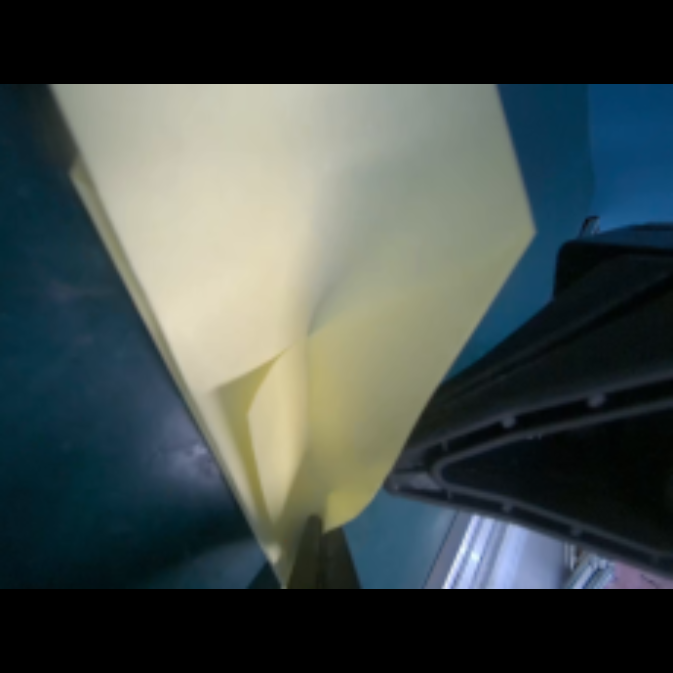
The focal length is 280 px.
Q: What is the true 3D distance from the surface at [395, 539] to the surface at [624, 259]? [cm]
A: 13.4
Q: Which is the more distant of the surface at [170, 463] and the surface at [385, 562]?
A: surface at [385, 562]
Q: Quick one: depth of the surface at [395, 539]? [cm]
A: 13.6
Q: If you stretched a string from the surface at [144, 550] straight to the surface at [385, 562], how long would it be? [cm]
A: 10.8
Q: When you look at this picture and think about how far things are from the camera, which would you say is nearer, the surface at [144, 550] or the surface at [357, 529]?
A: surface at [144, 550]
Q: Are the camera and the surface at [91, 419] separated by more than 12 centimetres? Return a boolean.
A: false
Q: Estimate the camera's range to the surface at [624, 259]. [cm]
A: 7.2
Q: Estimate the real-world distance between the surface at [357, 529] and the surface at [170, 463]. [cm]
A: 8.5
